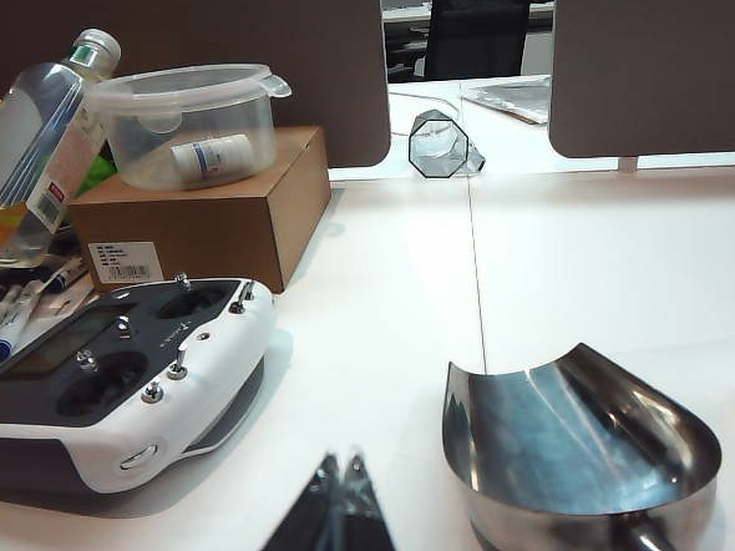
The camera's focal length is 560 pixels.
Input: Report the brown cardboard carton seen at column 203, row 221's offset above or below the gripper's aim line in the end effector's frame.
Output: 125 mm down
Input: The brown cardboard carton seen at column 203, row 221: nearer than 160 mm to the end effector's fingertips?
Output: nope
